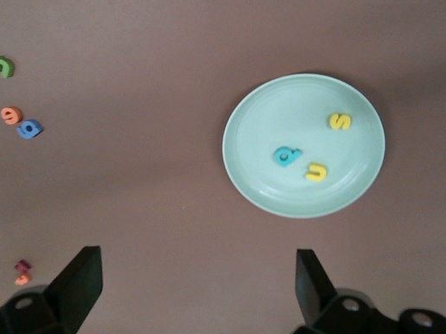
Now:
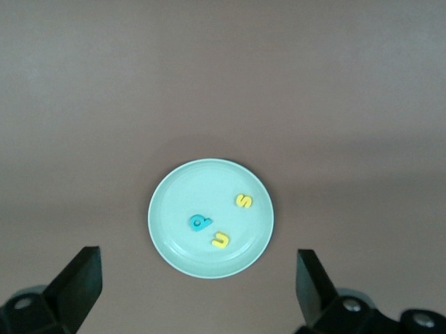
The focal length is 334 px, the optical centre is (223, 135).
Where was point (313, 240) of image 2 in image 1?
[441, 156]
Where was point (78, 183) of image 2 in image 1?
[138, 133]
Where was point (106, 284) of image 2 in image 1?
[196, 233]
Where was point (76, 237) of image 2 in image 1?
[152, 190]
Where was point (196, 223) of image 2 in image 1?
[282, 157]
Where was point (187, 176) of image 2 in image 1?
[262, 103]
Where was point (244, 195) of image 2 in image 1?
[339, 114]
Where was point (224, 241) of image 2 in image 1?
[321, 173]
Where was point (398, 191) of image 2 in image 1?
out of view
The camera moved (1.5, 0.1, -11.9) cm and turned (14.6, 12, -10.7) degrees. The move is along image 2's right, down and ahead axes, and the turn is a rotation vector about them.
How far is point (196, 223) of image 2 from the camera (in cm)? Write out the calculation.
Match in image 1: (282, 157)
Lens distortion: small
Corrected for the turn = (282, 157) rotated by (-14.6, -12, 10.7) degrees = (199, 249)
Shift in y = 249 - 223 = 26 px
Pixels from centre = 249 - 135 = 114 px
Depth = (focal length × move down - pixels from centre × move ahead) / shift = (334 × 0.1 - 114 × (-11.9)) / 26 = (33.4 - (-1356.6)) / 26 = 1390 / 26 = 53.5 cm
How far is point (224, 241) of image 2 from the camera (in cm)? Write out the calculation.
Match in image 1: (321, 173)
Lens distortion: small
Corrected for the turn = (321, 173) rotated by (-14.6, -12, 10.7) degrees = (236, 272)
Shift in y = 272 - 241 = 31 px
Pixels from centre = 272 - 135 = 137 px
Depth = (focal length × move down - pixels from centre × move ahead) / shift = (334 × 0.1 - 137 × (-11.9)) / 31 = (33.4 - (-1630.3)) / 31 = 1663.7 / 31 = 53.7 cm
